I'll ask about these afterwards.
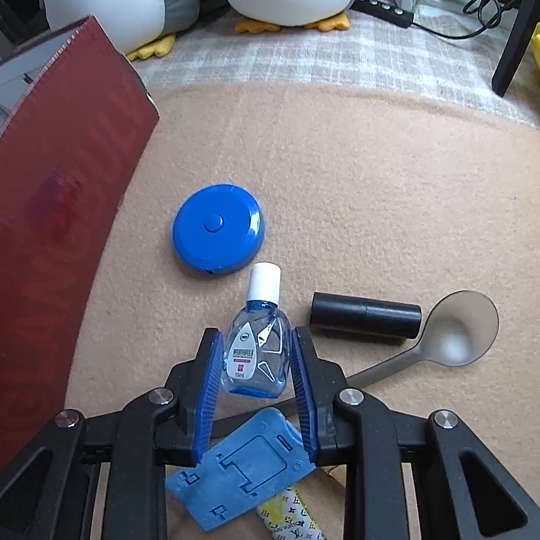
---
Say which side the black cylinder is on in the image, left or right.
Right.

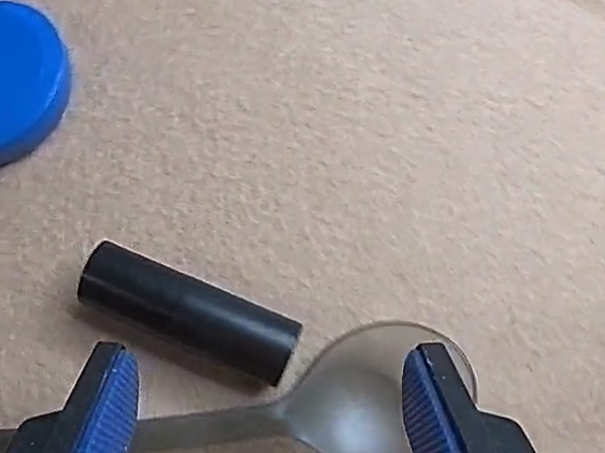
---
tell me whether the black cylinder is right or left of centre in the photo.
Left.

